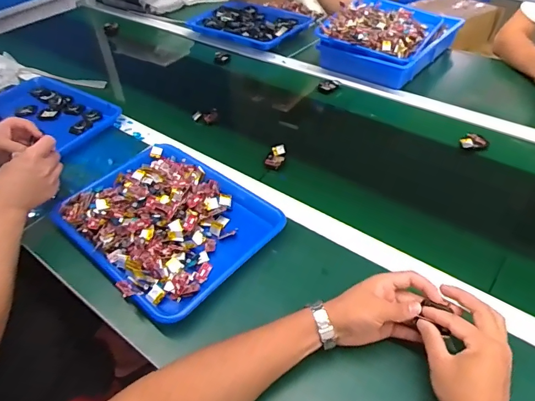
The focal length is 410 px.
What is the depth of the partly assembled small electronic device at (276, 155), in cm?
78.8
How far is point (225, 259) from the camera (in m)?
0.64
